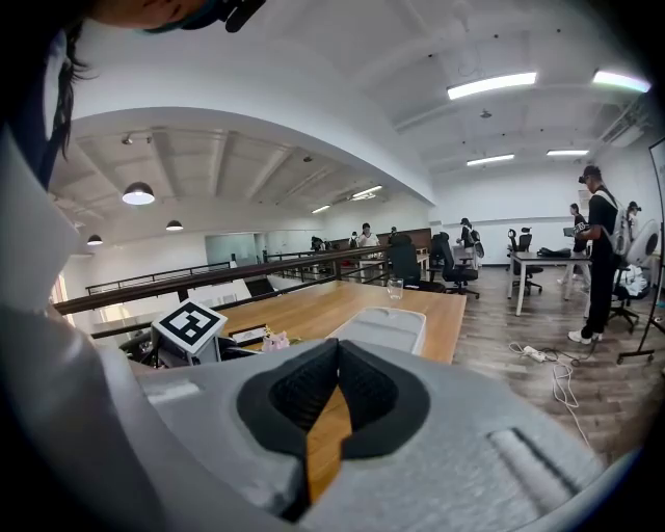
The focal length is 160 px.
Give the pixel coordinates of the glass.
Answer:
(395,288)

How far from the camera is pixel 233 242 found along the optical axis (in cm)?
528.3

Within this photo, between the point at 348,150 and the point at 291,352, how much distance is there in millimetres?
2243

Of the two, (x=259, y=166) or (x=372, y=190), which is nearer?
(x=259, y=166)

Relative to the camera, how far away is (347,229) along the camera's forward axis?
19.877ft

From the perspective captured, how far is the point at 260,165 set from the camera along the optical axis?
3.82 m

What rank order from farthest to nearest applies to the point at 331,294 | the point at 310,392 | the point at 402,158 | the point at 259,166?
the point at 259,166, the point at 402,158, the point at 331,294, the point at 310,392

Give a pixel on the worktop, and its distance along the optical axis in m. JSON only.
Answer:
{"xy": [313, 307], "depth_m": 0.828}

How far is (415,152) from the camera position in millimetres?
3659

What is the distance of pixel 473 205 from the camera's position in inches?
148.96

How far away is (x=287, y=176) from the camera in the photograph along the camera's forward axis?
4.50 meters

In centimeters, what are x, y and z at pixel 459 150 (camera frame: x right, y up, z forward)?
(356.0, 320.2, 319.8)

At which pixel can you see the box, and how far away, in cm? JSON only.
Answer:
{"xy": [383, 327], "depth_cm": 38.6}

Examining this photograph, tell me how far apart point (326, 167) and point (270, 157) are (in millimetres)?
1650

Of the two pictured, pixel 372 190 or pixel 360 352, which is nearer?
pixel 360 352

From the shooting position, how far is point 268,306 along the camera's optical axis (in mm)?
867

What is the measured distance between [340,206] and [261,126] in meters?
5.30

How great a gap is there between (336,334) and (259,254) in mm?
5931

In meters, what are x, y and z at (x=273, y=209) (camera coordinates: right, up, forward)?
(-2.437, 2.076, 5.790)

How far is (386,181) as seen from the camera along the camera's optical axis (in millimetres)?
2791
